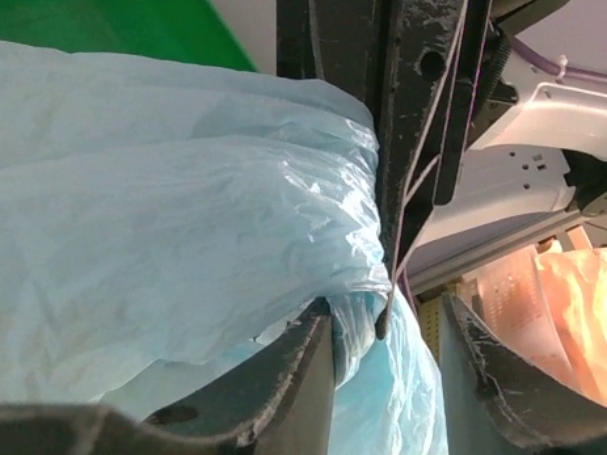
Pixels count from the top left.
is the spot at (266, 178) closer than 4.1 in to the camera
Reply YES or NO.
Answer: NO.
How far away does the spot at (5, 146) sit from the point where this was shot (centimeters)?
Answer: 16.9 cm.
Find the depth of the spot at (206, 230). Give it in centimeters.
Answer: 14.7 cm.
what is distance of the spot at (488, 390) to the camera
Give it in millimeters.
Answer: 80 mm.
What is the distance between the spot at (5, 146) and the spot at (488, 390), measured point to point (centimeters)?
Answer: 14.7 cm.
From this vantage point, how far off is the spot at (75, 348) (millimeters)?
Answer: 151 mm.
